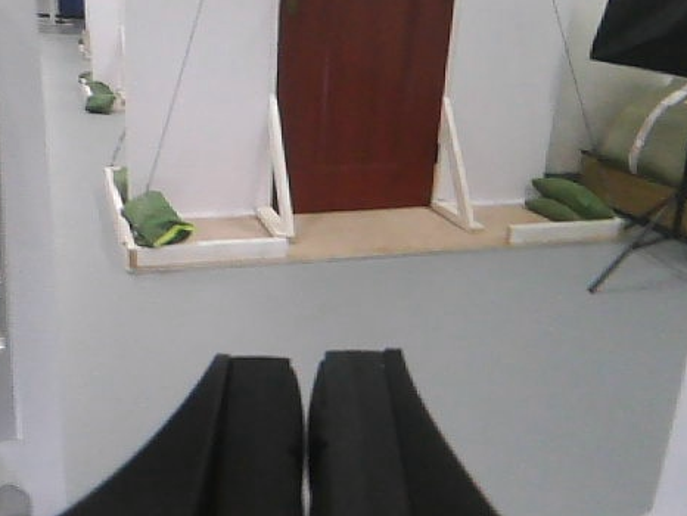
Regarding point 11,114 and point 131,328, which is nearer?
point 11,114

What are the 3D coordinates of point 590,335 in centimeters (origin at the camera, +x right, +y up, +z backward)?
(83.8, -26.0, -255.7)

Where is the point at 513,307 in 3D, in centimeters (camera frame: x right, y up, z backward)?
(61.9, -17.8, -271.1)

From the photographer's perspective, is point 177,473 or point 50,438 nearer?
point 177,473

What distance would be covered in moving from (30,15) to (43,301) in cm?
16.8

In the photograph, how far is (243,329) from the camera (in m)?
2.356

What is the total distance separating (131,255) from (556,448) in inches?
63.30

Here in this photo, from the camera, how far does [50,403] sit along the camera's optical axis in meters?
0.467

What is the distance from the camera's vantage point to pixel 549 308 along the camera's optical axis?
2723 millimetres

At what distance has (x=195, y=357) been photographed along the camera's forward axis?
7.110 ft

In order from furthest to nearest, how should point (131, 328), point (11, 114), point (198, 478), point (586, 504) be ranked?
point (131, 328), point (586, 504), point (11, 114), point (198, 478)

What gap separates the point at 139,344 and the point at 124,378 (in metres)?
0.188

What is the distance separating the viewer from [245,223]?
3.197m

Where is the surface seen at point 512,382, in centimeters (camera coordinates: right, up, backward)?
(49.8, -36.7, -221.8)

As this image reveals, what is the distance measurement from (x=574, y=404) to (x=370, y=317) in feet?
2.324

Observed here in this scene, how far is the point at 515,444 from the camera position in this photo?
194.3 centimetres

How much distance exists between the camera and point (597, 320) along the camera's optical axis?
2.661 meters

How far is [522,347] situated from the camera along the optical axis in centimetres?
243.5

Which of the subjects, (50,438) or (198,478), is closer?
(198,478)

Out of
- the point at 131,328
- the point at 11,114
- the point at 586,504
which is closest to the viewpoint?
the point at 11,114

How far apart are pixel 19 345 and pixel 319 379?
37.4cm

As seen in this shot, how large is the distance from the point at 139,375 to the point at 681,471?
156.8 cm

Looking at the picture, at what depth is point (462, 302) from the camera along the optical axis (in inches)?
106.31
